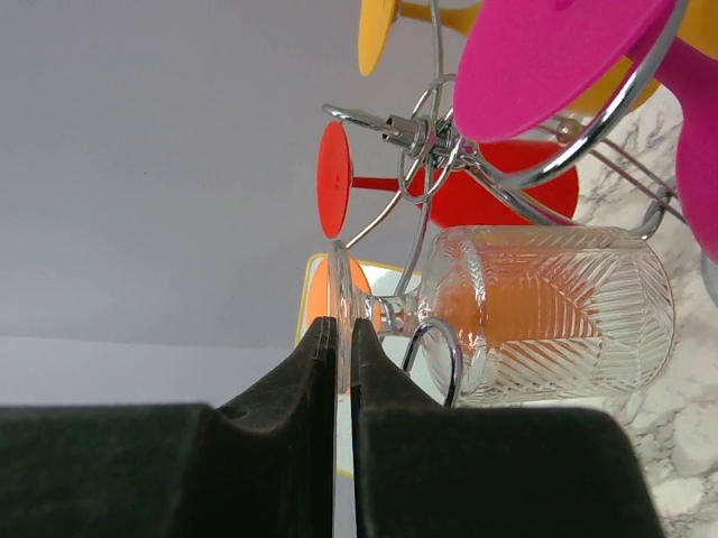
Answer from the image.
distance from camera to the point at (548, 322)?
About 5.9 in
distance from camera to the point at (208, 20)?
About 16.5 in
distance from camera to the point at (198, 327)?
About 37.0 in
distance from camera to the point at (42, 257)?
About 26.3 in
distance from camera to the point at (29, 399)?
About 33.5 in
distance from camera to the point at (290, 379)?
About 3.6 in
